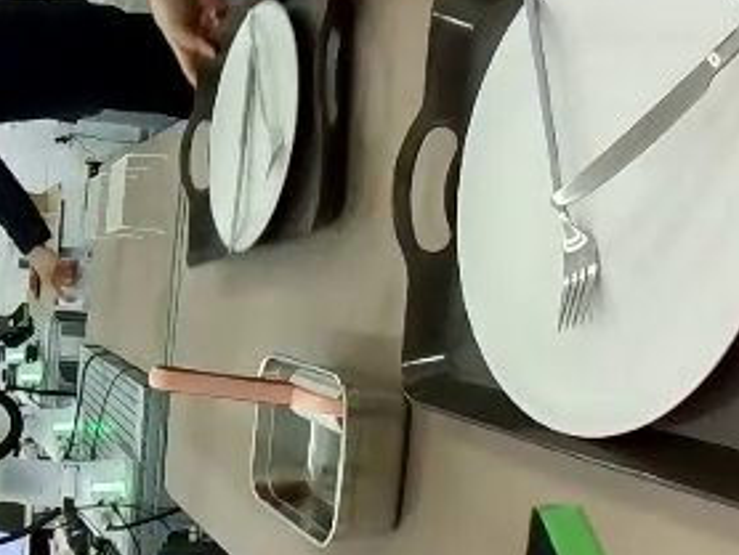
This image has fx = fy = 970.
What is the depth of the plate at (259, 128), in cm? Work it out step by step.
Physical size ≈ 26.6 cm
Opposite edges: (237, 251), (269, 1)
Size in the image = √((269 − 237)² + (251 − 1)²) = 252 px
Distance from the camera = focal length × physical size / size in the image = 970 × 26.6 / 252 = 102.4 cm
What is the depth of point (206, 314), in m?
1.191
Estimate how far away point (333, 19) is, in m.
0.853
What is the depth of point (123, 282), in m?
2.597
